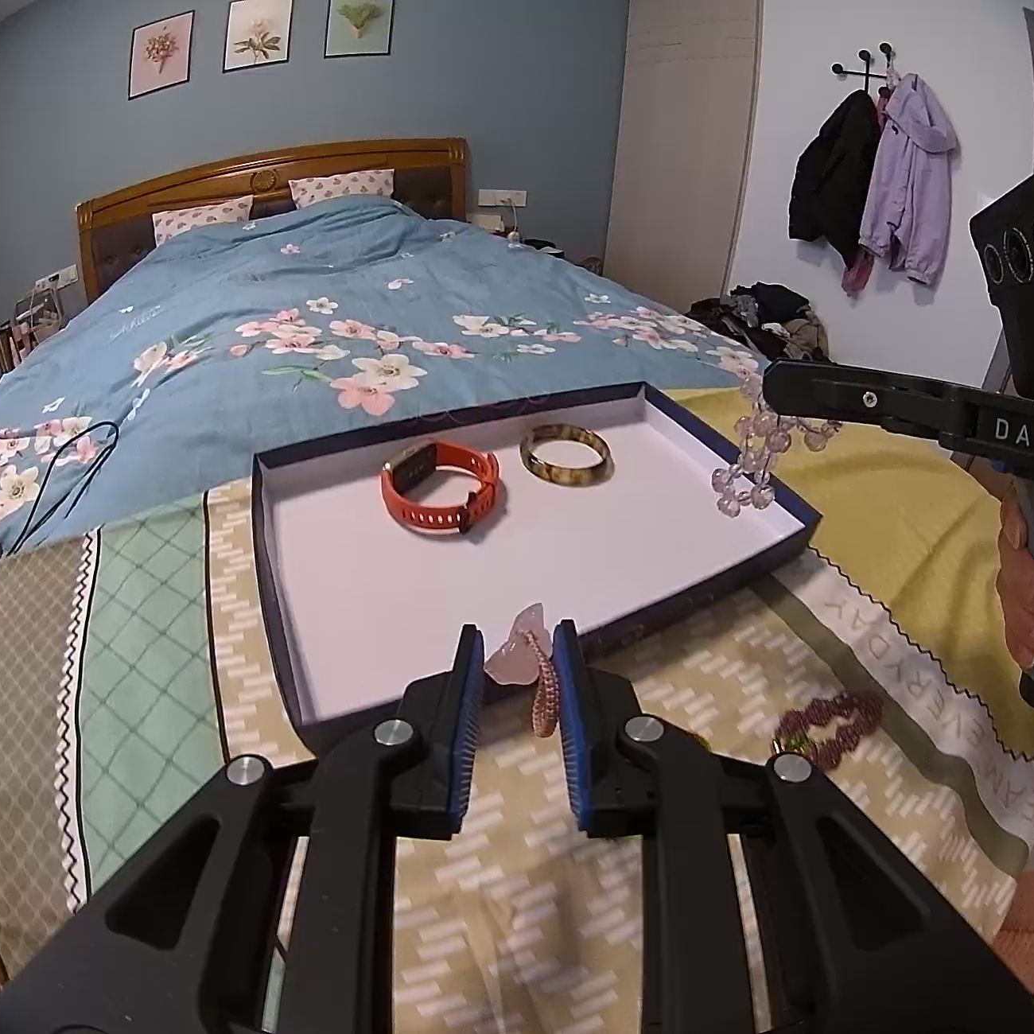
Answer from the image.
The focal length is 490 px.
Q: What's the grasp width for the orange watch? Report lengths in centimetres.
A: 6.6
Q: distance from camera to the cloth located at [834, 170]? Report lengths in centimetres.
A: 104.4
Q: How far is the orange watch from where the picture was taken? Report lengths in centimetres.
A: 28.5
